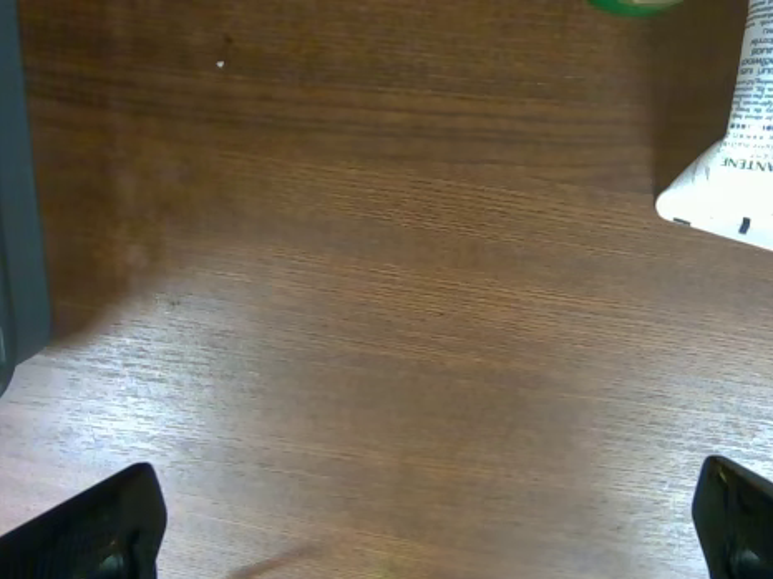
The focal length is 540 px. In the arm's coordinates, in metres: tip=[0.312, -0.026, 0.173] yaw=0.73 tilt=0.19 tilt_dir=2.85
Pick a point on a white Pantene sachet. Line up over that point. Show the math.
White Pantene sachet: pixel (760, 191)
Going straight down, the gripper lands at: (467, 261)
Gap right in the image ≈ 0.112 m
Gap up in the image ≈ 0.040 m
Image right, in the arm's axes = (cos(yaw), sin(yaw)) = (cos(0.73), sin(0.73)) = (0.745, 0.667)
Image up, in the arm's axes = (-sin(yaw), cos(yaw)) = (-0.667, 0.745)
Move = gap right × image right + gap up × image up = 0.112 × (0.745, 0.667) + 0.040 × (-0.667, 0.745) = (0.057, 0.105) m
Goal = tip + move = (0.312, -0.026) + (0.057, 0.105) = (0.369, 0.079) m
Distance to move = √(0.057² + 0.105²) = 0.119 m
Lined up before the move (within 0.02 m)? 0.119 ≥ 0.02, so no
